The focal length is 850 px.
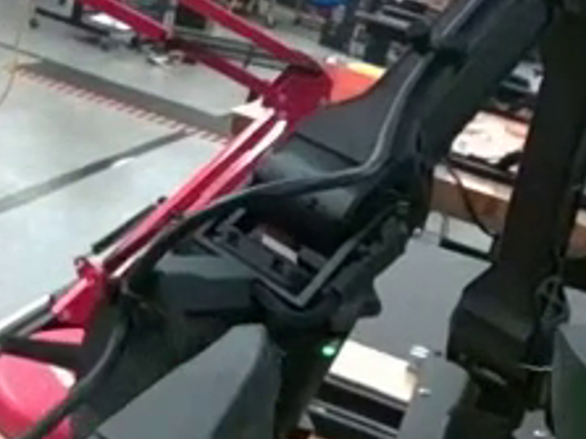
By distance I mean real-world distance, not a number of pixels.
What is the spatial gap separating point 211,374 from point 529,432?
65.9cm

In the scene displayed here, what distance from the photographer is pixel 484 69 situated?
1.419ft

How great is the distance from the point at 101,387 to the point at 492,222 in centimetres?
140.6

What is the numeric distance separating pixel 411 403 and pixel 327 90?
278 mm

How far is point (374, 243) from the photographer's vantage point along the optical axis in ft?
1.30

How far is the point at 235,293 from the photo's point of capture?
373 millimetres

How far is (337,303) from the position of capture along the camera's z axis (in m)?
0.39

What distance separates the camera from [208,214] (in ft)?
1.34

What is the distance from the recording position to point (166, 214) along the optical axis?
63.8 centimetres

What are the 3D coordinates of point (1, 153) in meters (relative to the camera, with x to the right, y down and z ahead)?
(-1.285, -0.291, 3.852)

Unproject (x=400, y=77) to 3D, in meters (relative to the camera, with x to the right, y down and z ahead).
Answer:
(0.056, -0.072, 0.432)

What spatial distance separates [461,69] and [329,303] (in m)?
0.14

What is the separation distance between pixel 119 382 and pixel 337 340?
107 millimetres

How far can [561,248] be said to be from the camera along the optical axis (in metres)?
0.59

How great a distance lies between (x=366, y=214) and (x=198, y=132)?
4.72 meters

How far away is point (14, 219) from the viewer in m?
3.24

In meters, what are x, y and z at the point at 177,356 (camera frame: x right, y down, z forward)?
(-0.047, 0.057, 0.358)

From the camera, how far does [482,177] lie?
1795 mm
